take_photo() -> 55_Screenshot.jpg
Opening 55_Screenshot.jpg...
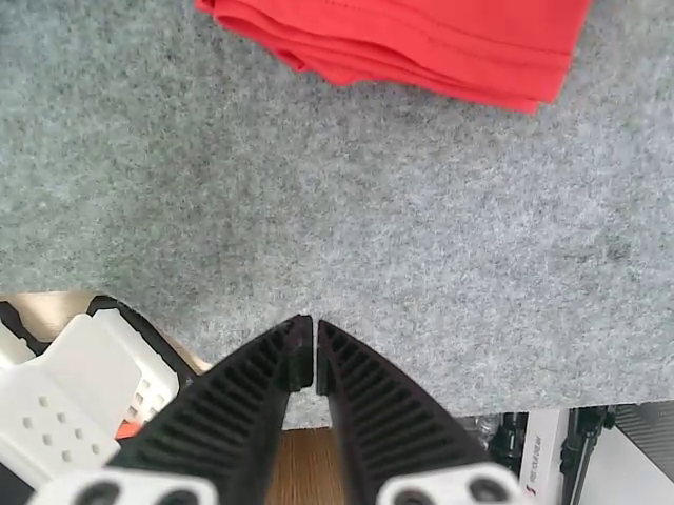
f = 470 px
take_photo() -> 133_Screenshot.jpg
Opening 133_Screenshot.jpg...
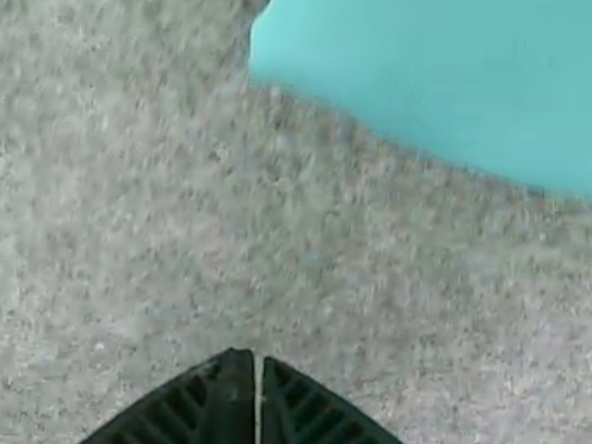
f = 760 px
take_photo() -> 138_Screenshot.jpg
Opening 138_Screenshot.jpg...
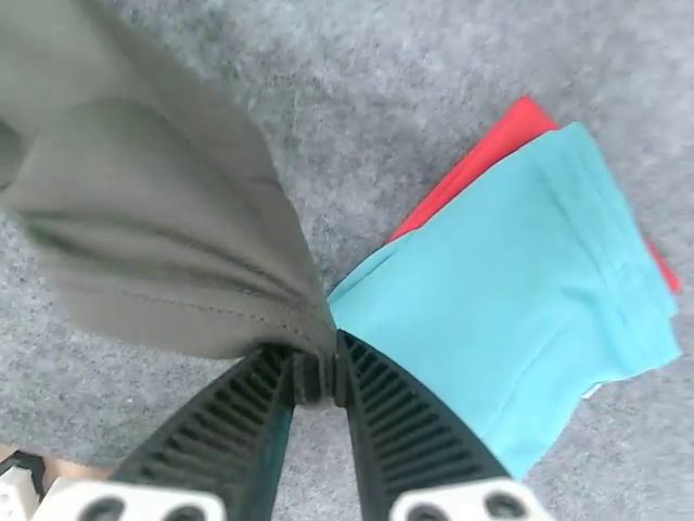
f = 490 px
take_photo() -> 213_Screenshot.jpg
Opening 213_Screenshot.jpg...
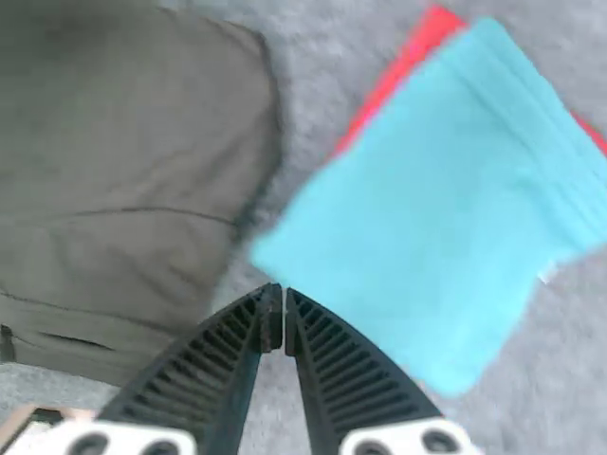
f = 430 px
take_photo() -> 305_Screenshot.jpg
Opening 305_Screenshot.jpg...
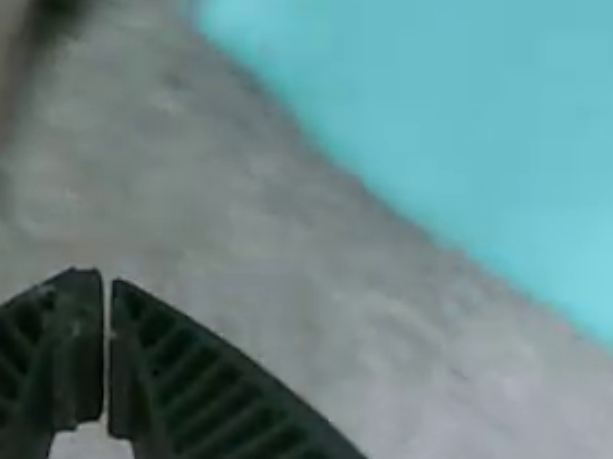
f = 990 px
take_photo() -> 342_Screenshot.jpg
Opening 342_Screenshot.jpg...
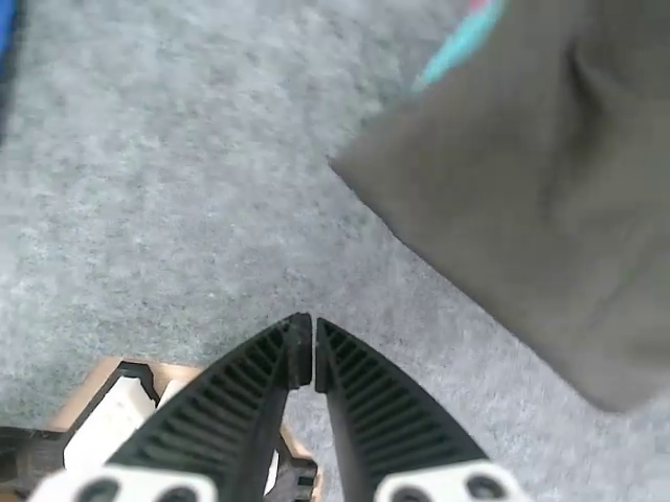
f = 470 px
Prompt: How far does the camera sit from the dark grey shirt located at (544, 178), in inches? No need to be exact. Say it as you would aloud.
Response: seven inches

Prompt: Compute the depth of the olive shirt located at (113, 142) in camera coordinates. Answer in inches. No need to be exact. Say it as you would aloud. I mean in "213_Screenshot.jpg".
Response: nine inches

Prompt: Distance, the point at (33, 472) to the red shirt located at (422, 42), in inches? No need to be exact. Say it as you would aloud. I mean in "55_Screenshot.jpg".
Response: eight inches

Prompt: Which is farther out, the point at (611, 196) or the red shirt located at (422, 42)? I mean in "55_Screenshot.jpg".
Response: the point at (611, 196)

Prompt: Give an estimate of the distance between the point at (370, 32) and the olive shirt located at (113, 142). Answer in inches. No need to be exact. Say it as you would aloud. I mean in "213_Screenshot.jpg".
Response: six inches

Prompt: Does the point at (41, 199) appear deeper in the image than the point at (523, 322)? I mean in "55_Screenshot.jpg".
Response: no

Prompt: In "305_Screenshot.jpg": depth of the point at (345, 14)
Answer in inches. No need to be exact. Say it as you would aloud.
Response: seven inches

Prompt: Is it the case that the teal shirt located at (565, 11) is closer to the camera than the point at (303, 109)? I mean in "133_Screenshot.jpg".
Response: yes

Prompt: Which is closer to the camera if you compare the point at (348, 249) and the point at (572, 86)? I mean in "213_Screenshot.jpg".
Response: the point at (348, 249)

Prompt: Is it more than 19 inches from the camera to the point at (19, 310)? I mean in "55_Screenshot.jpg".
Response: no

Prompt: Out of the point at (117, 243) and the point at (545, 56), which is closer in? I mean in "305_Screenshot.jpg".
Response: the point at (545, 56)

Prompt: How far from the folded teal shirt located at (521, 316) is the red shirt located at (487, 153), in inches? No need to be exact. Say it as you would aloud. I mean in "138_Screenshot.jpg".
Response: three inches

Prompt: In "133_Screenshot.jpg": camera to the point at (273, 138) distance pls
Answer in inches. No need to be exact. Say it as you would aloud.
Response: nine inches

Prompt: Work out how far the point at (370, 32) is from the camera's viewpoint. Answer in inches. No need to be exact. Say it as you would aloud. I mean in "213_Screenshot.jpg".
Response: nine inches

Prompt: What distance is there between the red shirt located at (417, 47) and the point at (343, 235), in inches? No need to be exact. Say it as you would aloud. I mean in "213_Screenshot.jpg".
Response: four inches

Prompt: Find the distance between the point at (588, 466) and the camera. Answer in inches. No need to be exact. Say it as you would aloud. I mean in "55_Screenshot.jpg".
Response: forty-three inches

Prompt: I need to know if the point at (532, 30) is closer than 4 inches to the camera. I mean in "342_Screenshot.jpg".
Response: no

